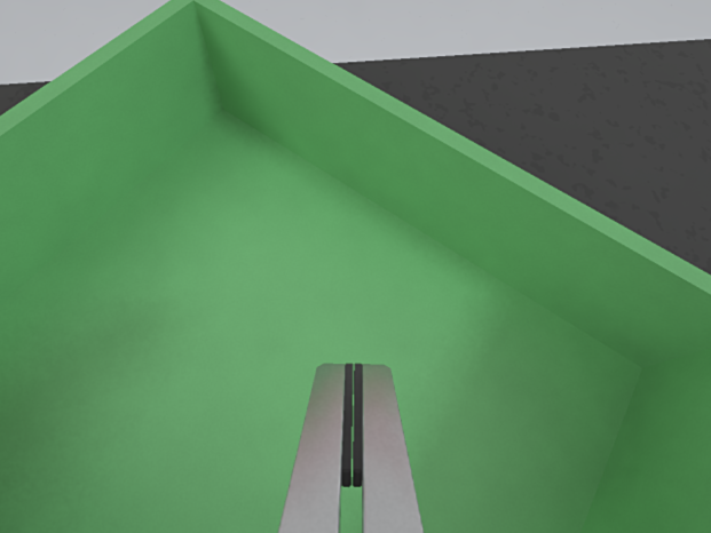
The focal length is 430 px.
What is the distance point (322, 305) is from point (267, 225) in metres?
0.045

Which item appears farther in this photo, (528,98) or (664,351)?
(528,98)

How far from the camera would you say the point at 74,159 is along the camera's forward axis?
0.161 m

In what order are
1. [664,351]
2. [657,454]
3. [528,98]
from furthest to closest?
[528,98], [664,351], [657,454]

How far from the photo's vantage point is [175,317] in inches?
6.75

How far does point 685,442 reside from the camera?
131mm

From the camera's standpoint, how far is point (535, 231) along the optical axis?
0.500ft

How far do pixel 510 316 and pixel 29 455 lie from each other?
0.607ft

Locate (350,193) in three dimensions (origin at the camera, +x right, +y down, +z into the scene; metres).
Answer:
(-0.002, -0.034, 0.202)

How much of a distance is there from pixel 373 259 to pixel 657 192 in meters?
0.153

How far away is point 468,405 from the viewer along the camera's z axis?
16.6cm

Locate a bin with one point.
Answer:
(294,254)

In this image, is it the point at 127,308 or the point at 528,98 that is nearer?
the point at 127,308

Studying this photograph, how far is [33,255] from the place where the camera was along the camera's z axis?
16.9 cm

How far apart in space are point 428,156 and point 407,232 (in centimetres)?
4.7

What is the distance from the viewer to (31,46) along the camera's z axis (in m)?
1.068

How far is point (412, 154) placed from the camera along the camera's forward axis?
0.523ft

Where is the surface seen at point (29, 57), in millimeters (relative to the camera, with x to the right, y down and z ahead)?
(-792, -507, 1052)
